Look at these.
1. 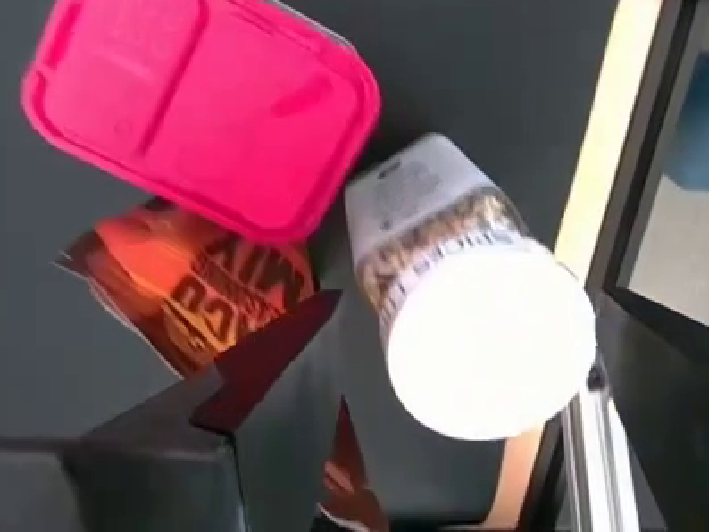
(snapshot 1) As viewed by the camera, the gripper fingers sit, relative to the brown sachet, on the right.
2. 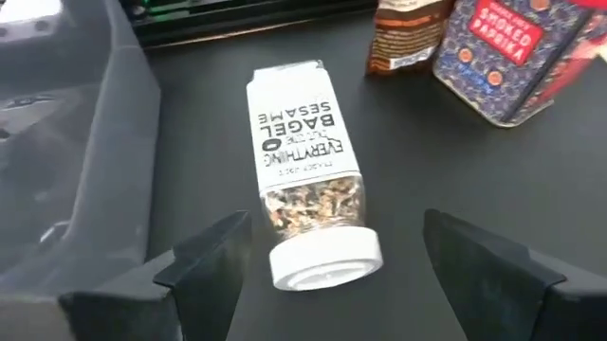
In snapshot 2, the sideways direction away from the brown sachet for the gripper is left.
